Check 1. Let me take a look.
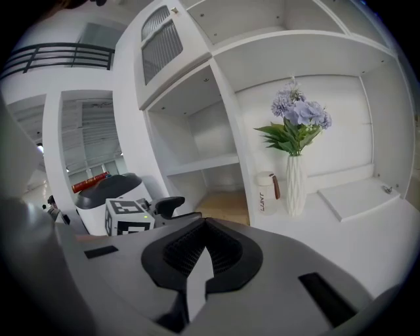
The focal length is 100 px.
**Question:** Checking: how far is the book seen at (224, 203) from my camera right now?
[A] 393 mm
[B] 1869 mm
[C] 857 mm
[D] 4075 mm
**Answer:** A

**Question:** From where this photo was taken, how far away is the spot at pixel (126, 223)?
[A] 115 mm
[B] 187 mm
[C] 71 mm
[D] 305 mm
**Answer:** A

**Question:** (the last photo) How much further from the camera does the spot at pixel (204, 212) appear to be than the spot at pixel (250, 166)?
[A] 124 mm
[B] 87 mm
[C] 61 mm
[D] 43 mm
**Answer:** A

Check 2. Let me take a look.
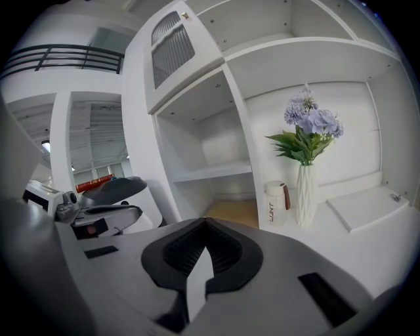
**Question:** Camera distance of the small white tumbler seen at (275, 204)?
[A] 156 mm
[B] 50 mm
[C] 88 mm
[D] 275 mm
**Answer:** D

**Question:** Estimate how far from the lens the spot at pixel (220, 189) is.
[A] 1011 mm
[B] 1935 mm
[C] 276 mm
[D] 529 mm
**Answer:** D

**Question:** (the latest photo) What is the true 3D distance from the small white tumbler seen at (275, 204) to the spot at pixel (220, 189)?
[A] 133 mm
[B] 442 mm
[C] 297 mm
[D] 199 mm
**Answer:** C

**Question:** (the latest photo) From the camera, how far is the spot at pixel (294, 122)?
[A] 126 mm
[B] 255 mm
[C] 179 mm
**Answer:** C

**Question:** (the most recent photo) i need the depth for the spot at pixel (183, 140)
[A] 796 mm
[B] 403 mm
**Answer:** B

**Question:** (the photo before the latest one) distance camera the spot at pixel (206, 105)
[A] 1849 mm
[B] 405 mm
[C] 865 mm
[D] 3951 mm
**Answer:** B

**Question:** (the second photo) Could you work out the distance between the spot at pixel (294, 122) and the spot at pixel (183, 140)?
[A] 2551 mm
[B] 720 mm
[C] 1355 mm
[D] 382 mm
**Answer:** D

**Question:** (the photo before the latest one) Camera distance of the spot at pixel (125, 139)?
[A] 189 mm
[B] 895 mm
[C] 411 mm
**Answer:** B

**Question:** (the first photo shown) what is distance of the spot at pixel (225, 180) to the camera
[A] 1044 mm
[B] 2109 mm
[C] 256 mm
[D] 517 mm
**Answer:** D

